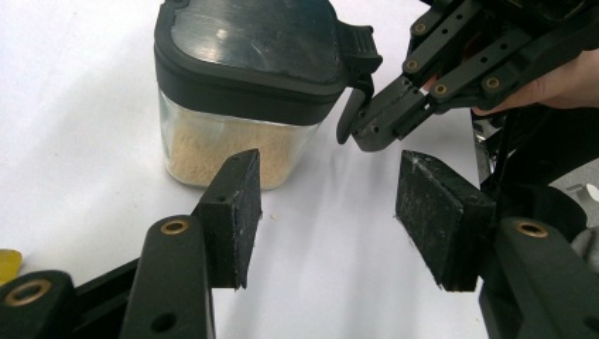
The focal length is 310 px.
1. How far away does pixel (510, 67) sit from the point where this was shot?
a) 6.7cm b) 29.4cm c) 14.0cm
c)
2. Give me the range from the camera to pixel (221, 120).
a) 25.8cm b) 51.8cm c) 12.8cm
c)
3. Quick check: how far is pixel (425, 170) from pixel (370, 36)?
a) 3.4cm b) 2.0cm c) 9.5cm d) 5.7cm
c)
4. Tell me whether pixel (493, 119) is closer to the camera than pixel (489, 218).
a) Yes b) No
b)
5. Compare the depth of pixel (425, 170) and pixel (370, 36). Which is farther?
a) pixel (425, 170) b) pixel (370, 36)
b)
